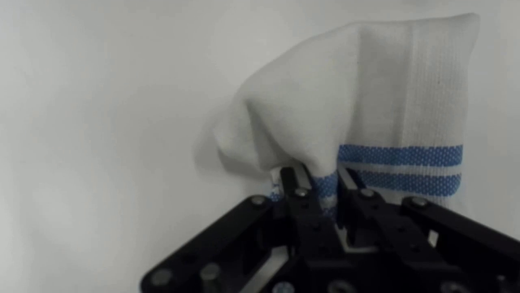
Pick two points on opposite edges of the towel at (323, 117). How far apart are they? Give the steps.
Physical span ≈ 12.2 cm
Opposite edges: (217, 124), (466, 110)
Apparent span = √((466 - 217)² + (124 - 110)²) = 249 px
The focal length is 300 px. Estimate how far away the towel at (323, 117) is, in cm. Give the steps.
Depth = focal length × physical span / apparent span = 300 × 12.2 / 249 = 14.7 cm
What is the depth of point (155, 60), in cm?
19.0
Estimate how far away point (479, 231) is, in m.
0.106
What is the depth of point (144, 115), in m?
0.188
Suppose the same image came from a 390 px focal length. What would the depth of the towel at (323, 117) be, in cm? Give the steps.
Depth = focal length × physical span / apparent span = 390 × 12.2 / 249 = 19.1 cm
